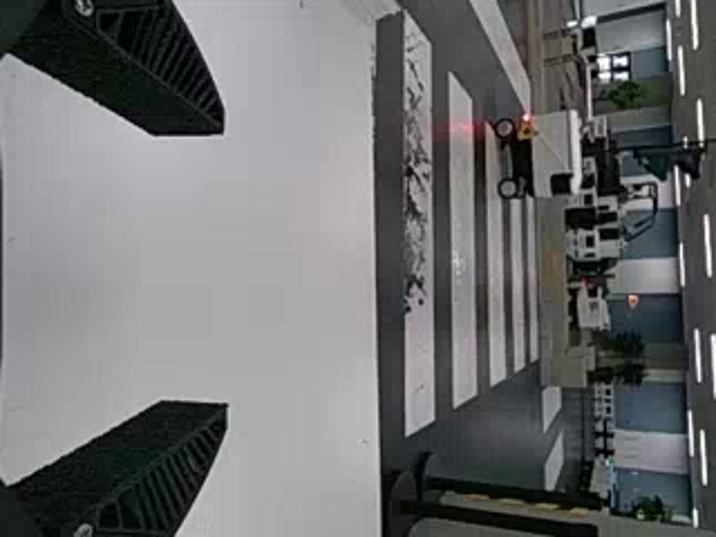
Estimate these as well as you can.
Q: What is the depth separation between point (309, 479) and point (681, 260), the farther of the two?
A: ~10.94 meters
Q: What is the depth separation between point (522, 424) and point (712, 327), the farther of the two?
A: ~3.70 meters
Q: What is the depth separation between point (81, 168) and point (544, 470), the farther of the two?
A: ~5.82 meters
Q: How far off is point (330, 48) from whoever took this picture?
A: ~0.51 meters
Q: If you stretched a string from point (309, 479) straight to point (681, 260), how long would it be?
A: ~13.65 meters
